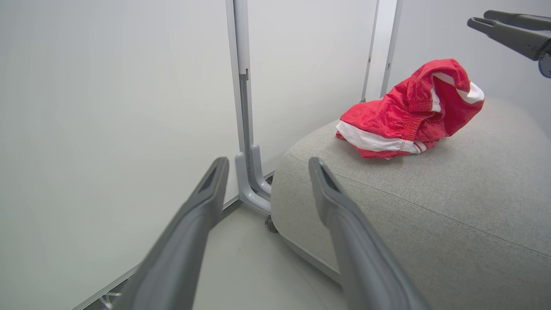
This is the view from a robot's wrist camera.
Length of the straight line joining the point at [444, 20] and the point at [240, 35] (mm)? about 1081 millimetres
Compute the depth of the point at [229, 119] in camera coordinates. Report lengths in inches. about 24.8 inches
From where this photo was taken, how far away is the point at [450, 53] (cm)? about 103.3 centimetres
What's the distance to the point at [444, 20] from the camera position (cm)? about 100.2 centimetres
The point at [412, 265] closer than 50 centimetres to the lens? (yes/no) yes
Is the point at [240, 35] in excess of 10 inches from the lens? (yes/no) yes
